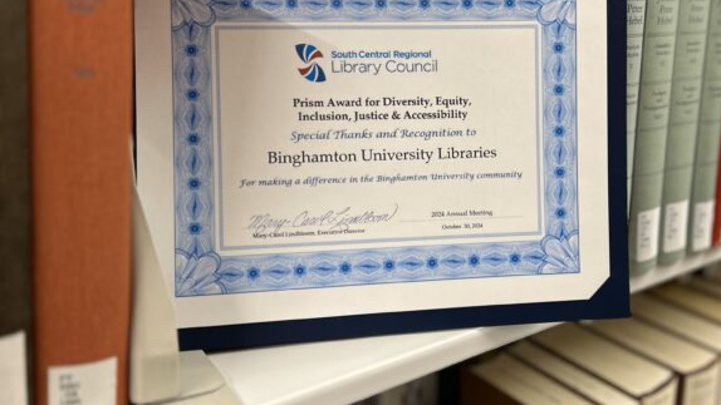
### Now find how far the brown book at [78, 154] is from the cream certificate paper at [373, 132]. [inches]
7.1 inches.

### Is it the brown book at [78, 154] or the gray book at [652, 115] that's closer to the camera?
The brown book.

